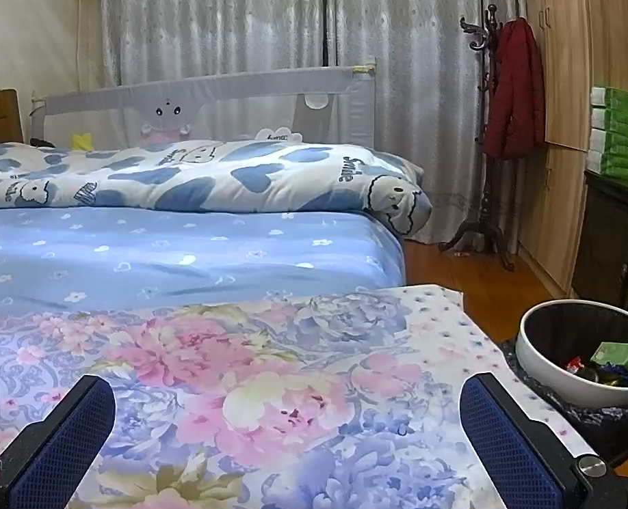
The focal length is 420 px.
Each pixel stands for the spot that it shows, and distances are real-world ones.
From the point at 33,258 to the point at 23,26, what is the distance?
2.132 m

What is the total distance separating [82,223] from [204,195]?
0.389 meters

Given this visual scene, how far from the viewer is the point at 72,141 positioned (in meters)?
2.004

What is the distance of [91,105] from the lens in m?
1.933

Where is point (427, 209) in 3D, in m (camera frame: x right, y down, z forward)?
(0.297, -0.118, 1.077)

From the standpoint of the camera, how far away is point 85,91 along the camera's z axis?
1.918 meters

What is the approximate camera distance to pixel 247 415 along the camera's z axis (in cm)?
35.3

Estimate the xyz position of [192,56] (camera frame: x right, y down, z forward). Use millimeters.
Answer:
(-764, -1283, 2429)

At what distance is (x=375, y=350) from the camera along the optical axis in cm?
45.2

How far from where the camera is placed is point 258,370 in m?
0.418

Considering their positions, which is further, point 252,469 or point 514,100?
point 514,100

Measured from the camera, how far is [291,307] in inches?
21.60

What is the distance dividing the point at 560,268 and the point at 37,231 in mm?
2090

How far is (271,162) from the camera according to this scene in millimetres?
1239

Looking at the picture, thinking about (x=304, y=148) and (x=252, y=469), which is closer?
(x=252, y=469)

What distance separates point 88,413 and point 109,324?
17.87 inches

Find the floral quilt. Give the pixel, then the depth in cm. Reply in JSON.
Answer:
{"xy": [304, 423], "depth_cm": 34.4}

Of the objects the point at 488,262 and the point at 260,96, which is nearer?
the point at 260,96
